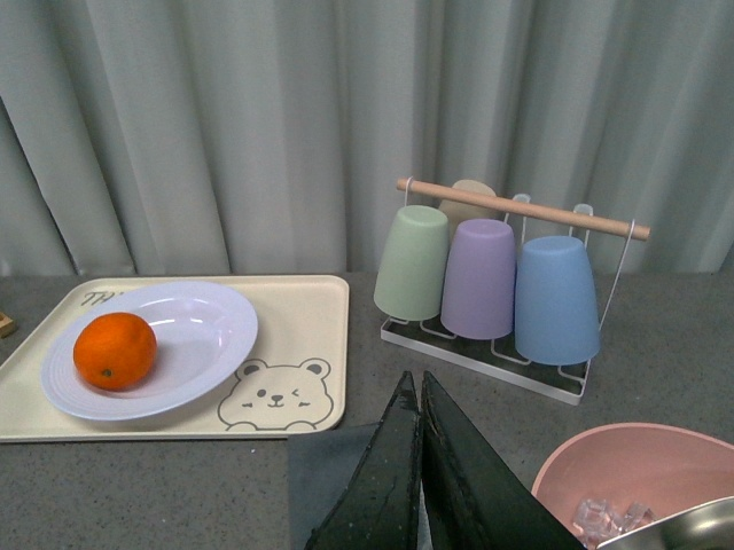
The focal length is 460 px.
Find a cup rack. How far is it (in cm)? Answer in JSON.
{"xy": [496, 358], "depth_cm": 51.1}
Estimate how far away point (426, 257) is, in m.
0.462
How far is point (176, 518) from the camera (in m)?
0.368
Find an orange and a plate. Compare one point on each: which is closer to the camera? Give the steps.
Orange: pixel (116, 346), depth ≈ 44.9 cm
Plate: pixel (202, 321), depth ≈ 58.0 cm
Comparison: 44.9 < 58.0
Closer to the camera: orange
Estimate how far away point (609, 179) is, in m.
0.650
